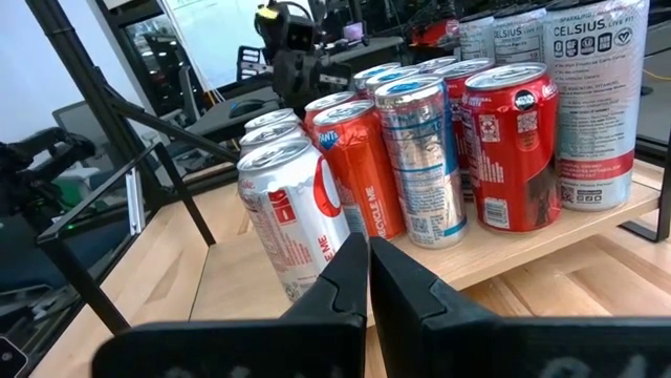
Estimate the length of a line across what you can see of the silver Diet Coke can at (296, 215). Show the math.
Real size ~ 6.2 cm
Endpoints: (257, 233), (338, 196)
Apparent size = sqrt((338 - 257)**2 + (233 - 196)**2) = 89 px
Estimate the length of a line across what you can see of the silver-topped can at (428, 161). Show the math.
Real size ~ 4.8 cm
Endpoints: (392, 169), (455, 156)
Apparent size = sqrt((455 - 392)**2 + (169 - 156)**2) = 64 px
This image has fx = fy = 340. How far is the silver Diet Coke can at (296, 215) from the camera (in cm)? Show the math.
Distance from the camera = focal length * real size / apparent size = 340 * 6.2 / 89 = 23.7 cm
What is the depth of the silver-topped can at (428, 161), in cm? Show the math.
Distance from the camera = focal length * real size / apparent size = 340 * 4.8 / 64 = 25.5 cm
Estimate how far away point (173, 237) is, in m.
0.577
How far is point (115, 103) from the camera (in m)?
0.649
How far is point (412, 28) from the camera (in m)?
3.104
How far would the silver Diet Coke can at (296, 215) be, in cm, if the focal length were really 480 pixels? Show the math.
Distance from the camera = focal length * real size / apparent size = 480 * 6.2 / 89 = 33.4 cm
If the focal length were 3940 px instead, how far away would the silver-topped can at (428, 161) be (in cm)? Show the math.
Distance from the camera = focal length * real size / apparent size = 3940 * 4.8 / 64 = 295.5 cm
